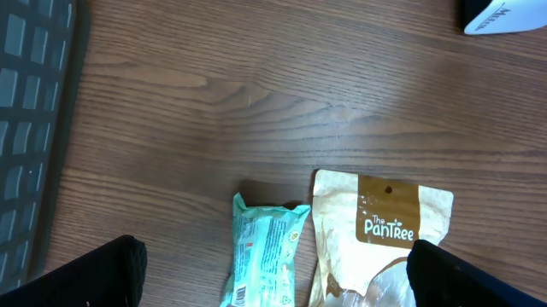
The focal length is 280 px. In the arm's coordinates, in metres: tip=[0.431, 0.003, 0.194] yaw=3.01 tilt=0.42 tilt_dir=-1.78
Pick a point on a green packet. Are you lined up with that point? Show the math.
Green packet: at (268, 226)
Spot straight below the gripper: (267, 178)
Offset right in the image: about 0.002 m
Offset up in the image: about -0.042 m
Image right, in the arm's axes = (cos(yaw), sin(yaw)) = (cos(3.01), sin(3.01)) = (-0.991, 0.131)
Image up, in the arm's axes = (-sin(yaw), cos(yaw)) = (-0.131, -0.991)
Move = offset right * image right + offset up * image up = 0.002 * (-0.991, 0.131) + (-0.042) * (-0.131, -0.991) = (0.004, 0.042) m
New position = tip + move = (0.431, 0.003) + (0.004, 0.042) = (0.435, 0.045) m
Length of the move = sqrt(0.004^2 + 0.042^2) = 0.042 m
Lined up (within 0.02 m)? 0.042 >= 0.02, so no
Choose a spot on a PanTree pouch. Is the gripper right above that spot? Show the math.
PanTree pouch: at (374, 213)
Spot straight below the gripper: (267, 178)
Offset right in the image: about 0.107 m
Offset up in the image: about -0.031 m
Image right, in the arm's axes = (cos(yaw), sin(yaw)) = (cos(3.01), sin(3.01)) = (-0.991, 0.131)
Image up, in the arm's axes = (-sin(yaw), cos(yaw)) = (-0.131, -0.991)
Move = offset right * image right + offset up * image up = 0.107 * (-0.991, 0.131) + (-0.031) * (-0.131, -0.991) = (-0.102, 0.045) m
New position = tip + move = (0.431, 0.003) + (-0.102, 0.045) = (0.329, 0.048) m
Length of the move = sqrt((-0.102)^2 + 0.045^2) = 0.111 m
Lined up (within 0.02 m)? 0.111 >= 0.02, so no
